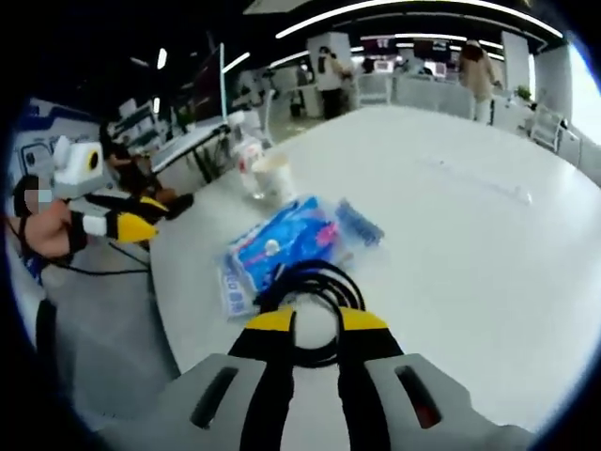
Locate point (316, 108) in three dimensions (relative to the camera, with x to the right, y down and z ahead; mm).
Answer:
(133, -2195, 3475)

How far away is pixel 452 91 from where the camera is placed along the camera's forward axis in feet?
2.083

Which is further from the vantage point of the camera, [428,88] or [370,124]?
[428,88]

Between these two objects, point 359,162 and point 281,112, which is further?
point 281,112

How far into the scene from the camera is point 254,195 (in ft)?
1.307

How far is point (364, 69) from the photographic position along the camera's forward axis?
2.515 meters

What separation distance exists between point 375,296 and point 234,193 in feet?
1.265

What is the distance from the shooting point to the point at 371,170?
39.2 cm

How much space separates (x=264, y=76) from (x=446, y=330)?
15.612ft

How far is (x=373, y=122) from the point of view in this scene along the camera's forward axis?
0.661m

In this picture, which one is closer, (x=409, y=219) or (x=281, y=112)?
(x=409, y=219)

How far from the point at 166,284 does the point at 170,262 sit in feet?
0.174

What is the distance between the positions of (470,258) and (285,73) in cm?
449.2

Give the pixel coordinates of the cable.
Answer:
[310,305]

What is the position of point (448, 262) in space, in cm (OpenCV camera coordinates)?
(17.0, 5.2, 19.8)

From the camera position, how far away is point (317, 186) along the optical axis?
38.5 centimetres

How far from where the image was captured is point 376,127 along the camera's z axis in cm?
61.2

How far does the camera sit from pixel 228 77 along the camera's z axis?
10.911ft
